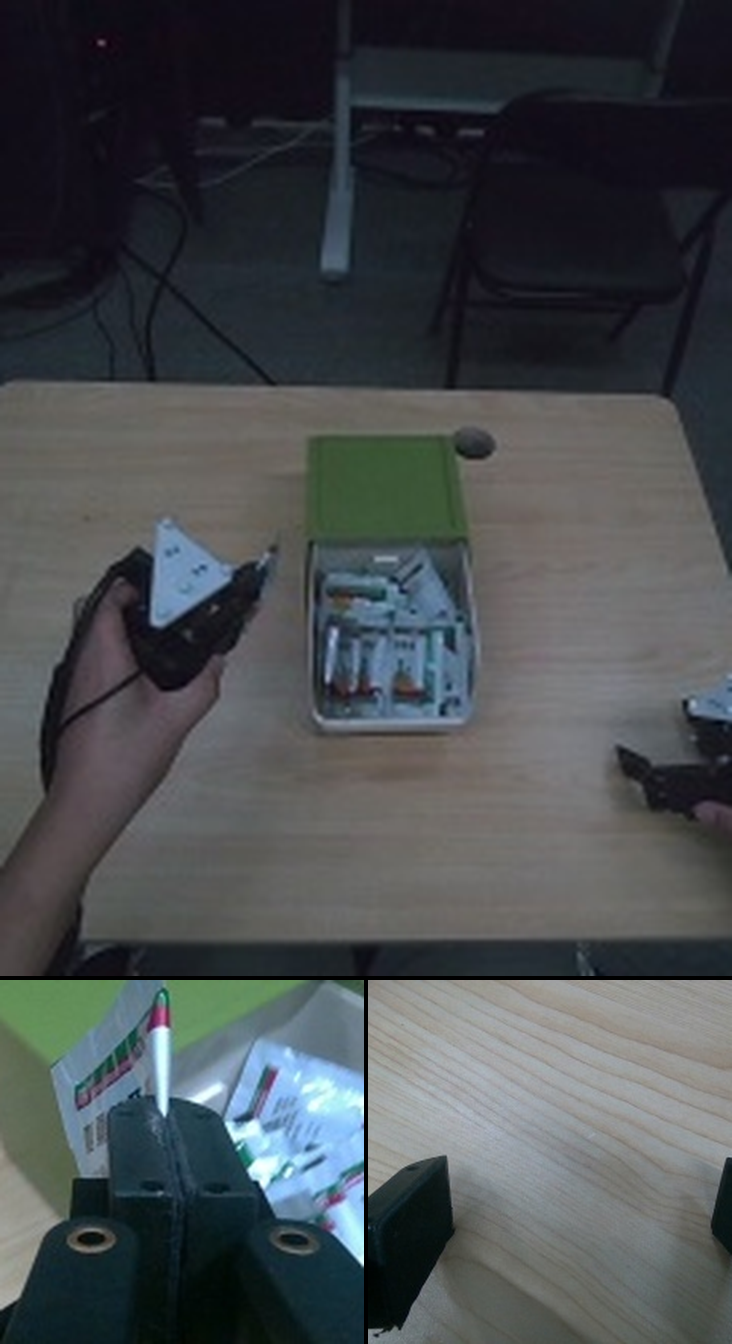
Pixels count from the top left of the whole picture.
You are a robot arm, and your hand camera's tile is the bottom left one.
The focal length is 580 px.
If I'm looking through this camera, how far away is the spot at pixel (169, 1262)? Answer in a sentence. Answer: The spot at pixel (169, 1262) sits 0.084 m from the camera.
how far is the spot at pixel (242, 1192) from the spot at pixel (303, 1085) in real life
Answer in a sentence. Answer: Taking depth into account, the spot at pixel (303, 1085) and the spot at pixel (242, 1192) are 0.202 m apart.
How far from the camera would you say the spot at pixel (89, 1198) is? Answer in a sentence. Answer: The range from the camera to the spot at pixel (89, 1198) is 0.094 m.
Work out which of the spot at pixel (303, 1085) and the spot at pixel (242, 1192) is closer to the camera. Answer in a sentence. Answer: Looking at the spot at pixel (303, 1085) and the spot at pixel (242, 1192), what sits nearer the lens is the spot at pixel (242, 1192).
What's the range from the camera to the spot at pixel (57, 981)? Answer in a sentence. Answer: From the lens, the spot at pixel (57, 981) is about 0.262 m away.
The spot at pixel (22, 1061) is how far from the camera? Answer in a sentence. Answer: The distance between the lens and the spot at pixel (22, 1061) is 0.240 m.
How far off is the spot at pixel (89, 1198) from the spot at pixel (57, 981)? Answer in a sentence. Answer: The distance separating the spot at pixel (57, 981) and the spot at pixel (89, 1198) is roughly 0.196 m.
If you measured straight from the spot at pixel (22, 1061) to the spot at pixel (204, 1302) with a ruler, what would you get? Reply in plain English. Answer: Straight-line distance, the spot at pixel (22, 1061) to the spot at pixel (204, 1302): 0.182 m.
